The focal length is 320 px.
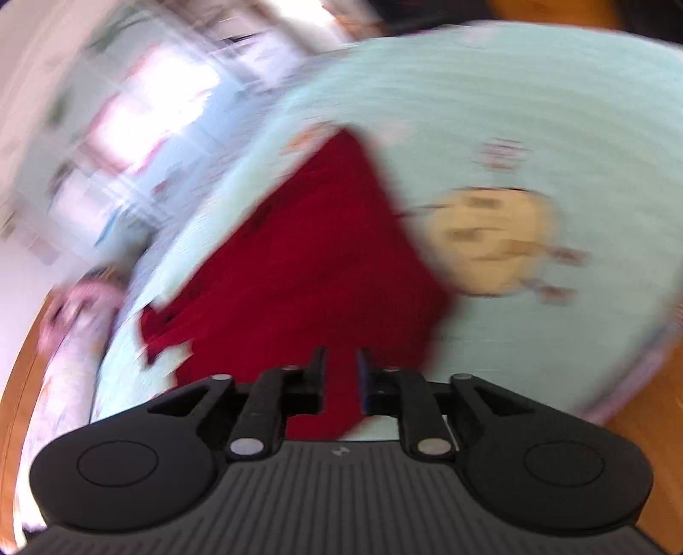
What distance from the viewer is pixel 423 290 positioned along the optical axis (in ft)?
0.611

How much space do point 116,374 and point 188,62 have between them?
2.098m

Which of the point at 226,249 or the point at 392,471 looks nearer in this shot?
the point at 392,471

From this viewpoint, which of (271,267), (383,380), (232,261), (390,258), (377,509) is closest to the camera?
(377,509)

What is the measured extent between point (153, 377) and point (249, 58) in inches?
86.99

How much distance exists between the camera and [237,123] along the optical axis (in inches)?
81.50

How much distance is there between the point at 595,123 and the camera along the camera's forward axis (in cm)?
14.3

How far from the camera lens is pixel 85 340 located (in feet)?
3.534

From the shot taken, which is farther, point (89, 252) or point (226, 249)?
point (89, 252)

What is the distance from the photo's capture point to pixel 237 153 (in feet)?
2.896

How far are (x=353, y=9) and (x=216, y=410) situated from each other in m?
2.853

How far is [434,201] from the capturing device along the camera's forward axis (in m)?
0.218

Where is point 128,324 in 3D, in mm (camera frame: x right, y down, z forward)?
(-768, 159, 939)

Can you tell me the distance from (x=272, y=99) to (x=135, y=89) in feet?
5.033

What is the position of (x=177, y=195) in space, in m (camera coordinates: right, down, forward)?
(-1.303, -0.663, 2.199)

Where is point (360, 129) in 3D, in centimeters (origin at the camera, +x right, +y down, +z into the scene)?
(2.0, -18.6, 36.2)

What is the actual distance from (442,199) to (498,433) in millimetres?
185

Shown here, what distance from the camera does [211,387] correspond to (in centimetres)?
8.1

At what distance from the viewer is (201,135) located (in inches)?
79.63

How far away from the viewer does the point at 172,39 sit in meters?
1.525

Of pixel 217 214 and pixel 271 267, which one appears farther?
pixel 217 214

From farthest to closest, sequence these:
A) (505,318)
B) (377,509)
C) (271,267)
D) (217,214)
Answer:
(217,214) > (271,267) > (505,318) > (377,509)

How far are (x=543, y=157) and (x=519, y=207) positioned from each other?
0.143 ft
